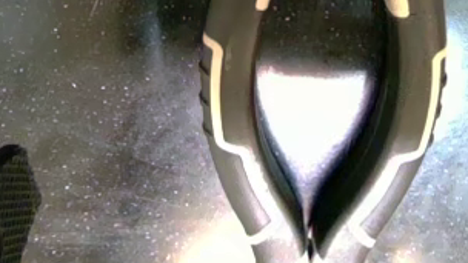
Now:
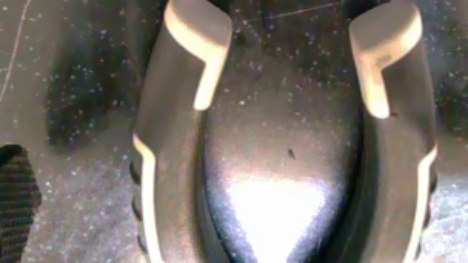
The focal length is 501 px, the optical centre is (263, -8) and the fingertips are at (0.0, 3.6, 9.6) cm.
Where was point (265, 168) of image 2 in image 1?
[305, 74]
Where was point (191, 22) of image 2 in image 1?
out of view
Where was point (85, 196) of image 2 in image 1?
[156, 99]
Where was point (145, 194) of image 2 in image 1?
[213, 83]
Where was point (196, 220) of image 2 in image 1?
[252, 106]
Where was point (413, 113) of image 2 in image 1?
[428, 14]
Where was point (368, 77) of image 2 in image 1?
out of view
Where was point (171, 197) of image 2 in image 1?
[234, 84]
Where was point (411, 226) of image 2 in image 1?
[426, 112]
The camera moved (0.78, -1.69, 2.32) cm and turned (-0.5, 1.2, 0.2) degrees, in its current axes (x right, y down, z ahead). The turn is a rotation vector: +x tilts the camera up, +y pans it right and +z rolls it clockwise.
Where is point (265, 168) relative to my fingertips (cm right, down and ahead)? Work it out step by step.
Same point in image 1: (305, 74)
Lens distortion: small
With the camera's turn undone = (305, 74) rotated by (0.5, -1.2, -0.2) degrees = (295, 69)
Disparity in y = 69 - 168 = -99 px
Pixels from centre = 69 - (-8) = 77 px
Depth = (focal length · move down - pixels from centre · move ahead) / disparity = (501 · (-1.69) - 77 · 2.32) / (-99) = (-846.69 - 178.64) / (-99) = -1025.33 / (-99) = 10.4 cm
Right of the camera = (x - centre x) · depth / focal length = (265 - 263) · 10.4 / 501 = 0.0 cm
Down from the camera = (y - centre y) · depth / focal length = (168 - (-8)) · 10.4 / 501 = 3.7 cm
From the fingertips = (right, down, depth) - fingertips = (0.0, 3.7, 10.4) - (0.0, 3.6, 9.6) = (0.0, 0.1, 0.8) cm
Between the fingers? maybe
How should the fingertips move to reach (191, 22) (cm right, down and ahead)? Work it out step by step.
Same point in image 1: out of view, so can't triangulate
Estimated depth ≈ 8.1 cm
Right of the camera = (x - centre x) · depth / focal length = (191 - 263) · 8.1 / 501 = -1.2 cm
Down from the camera = (y - centre y) · depth / focal length = (22 - (-8)) · 8.1 / 501 = 0.5 cm
From the fingertips = (right, down, depth) - fingertips = (-1.2, 0.5, 8.1) - (0.0, 3.6, 9.6) = (-1.2, -3.1, -1.5) cm
Between the fingers? no
